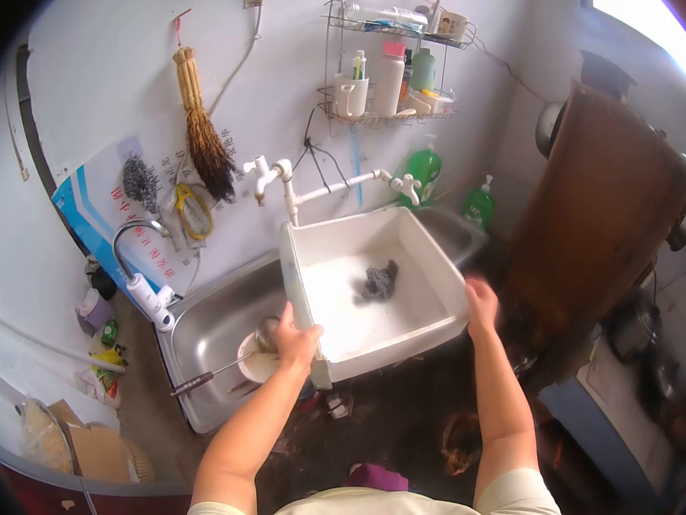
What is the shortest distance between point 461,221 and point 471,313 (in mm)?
580

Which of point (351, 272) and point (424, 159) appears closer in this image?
point (351, 272)

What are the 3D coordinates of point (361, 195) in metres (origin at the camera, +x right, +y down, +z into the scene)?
(0.062, -0.207, 0.870)

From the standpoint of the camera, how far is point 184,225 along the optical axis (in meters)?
0.533

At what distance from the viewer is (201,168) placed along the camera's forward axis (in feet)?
1.548

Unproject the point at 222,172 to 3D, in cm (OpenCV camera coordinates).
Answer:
(-25.1, -18.0, 49.1)

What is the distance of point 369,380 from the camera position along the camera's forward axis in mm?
1273

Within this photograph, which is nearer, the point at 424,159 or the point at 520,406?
the point at 520,406

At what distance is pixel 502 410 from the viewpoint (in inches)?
11.71

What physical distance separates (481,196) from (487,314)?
2.124 ft

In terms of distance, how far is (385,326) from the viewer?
23.44 inches

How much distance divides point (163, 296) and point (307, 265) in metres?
0.411

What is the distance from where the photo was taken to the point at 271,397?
0.337m

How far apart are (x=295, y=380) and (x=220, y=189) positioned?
402 mm

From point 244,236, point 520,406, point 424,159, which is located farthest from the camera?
point 424,159

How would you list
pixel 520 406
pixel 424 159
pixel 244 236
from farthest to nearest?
pixel 424 159, pixel 244 236, pixel 520 406

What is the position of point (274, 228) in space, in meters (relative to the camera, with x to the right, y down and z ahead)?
(-0.193, -0.083, 0.724)

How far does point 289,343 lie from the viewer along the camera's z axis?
1.253ft

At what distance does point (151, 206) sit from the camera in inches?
16.93

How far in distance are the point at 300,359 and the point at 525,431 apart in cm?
36.9

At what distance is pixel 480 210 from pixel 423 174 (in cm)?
25.9

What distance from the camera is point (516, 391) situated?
0.312m
